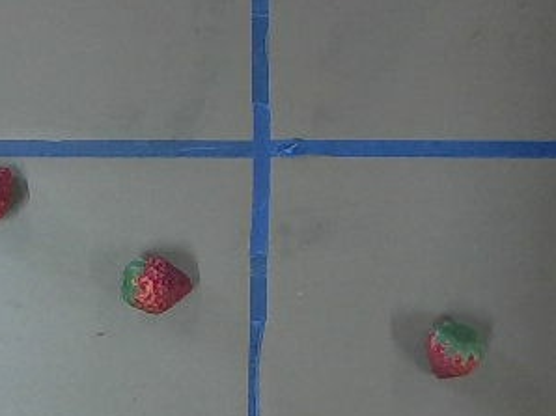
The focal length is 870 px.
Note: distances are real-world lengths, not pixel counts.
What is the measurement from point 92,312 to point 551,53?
305mm

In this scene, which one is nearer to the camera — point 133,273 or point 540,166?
point 133,273

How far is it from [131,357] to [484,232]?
0.219 m

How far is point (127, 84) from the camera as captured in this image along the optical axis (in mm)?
491

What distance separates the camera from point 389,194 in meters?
0.508

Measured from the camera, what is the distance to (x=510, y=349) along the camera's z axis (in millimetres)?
522

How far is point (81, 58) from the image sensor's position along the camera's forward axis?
1.598ft

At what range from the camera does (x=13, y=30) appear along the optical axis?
48.3 cm

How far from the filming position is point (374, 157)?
505mm

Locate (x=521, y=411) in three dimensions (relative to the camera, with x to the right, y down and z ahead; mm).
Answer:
(145, 121, 526)

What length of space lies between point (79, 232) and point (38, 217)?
0.025m

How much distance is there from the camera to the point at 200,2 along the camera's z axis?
1.603 feet

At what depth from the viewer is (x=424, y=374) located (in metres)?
0.520

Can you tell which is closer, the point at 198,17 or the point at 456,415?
the point at 198,17

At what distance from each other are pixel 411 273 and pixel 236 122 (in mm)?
136

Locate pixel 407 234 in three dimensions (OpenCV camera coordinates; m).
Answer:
(0.076, 0.015, 0.511)

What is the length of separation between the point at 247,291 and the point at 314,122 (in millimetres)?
106

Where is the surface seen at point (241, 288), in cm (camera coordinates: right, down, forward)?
(-2.1, 4.7, 50.7)

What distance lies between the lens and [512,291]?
1.702ft

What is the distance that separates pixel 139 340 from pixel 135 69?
157 millimetres
